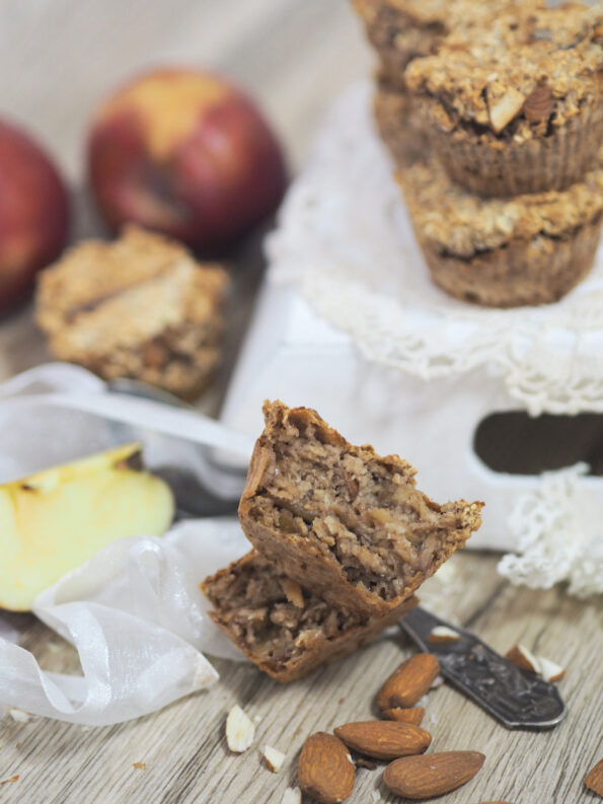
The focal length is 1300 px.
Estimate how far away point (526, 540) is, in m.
0.35
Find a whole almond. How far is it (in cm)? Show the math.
Pixel: (432, 773)
Opposite edges: (384, 782), (482, 762)
Apparent size = √((482 − 384)² + (782 − 762)²) = 100 px
Physical size ≈ 2.3 cm
Depth = focal length × physical size / apparent size = 1300 × 2.3 / 100 = 29.9 cm
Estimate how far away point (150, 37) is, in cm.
58.6
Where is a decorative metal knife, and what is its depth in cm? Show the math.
Pixel: (487, 675)
Opposite edges: (402, 618), (556, 724)
Apparent size = √((556 − 402)² + (724 − 618)²) = 187 px
Physical size ≈ 4.7 cm
Depth = focal length × physical size / apparent size = 1300 × 4.7 / 187 = 32.7 cm
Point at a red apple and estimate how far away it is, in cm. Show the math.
Pixel: (185, 159)
Opposite edges: (92, 123), (281, 196)
Apparent size = √((281 − 92)² + (196 − 123)²) = 203 px
Physical size ≈ 7.3 cm
Depth = focal length × physical size / apparent size = 1300 × 7.3 / 203 = 46.7 cm
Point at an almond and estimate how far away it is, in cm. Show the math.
Pixel: (384, 738)
Opposite edges: (334, 732), (430, 742)
Apparent size = √((430 − 334)² + (742 − 732)²) = 97 px
Physical size ≈ 2.3 cm
Depth = focal length × physical size / apparent size = 1300 × 2.3 / 97 = 30.8 cm
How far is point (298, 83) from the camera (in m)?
0.60
